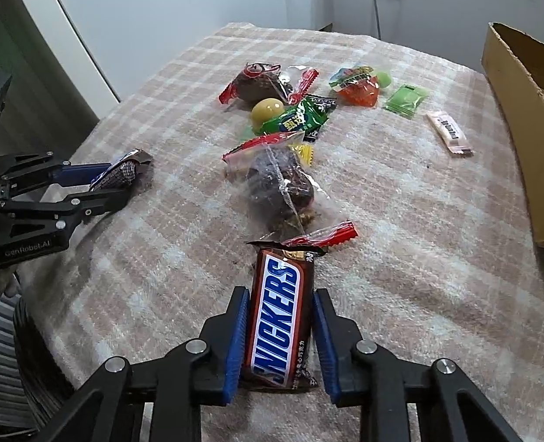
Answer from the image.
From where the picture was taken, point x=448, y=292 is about 10.8 centimetres away.
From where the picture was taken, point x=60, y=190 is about 22.0 centimetres away.
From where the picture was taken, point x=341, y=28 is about 59.0 centimetres away.
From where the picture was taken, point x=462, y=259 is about 11.4 centimetres away.
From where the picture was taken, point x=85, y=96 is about 25.2 centimetres away.
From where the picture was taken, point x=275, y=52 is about 26.3 centimetres away.
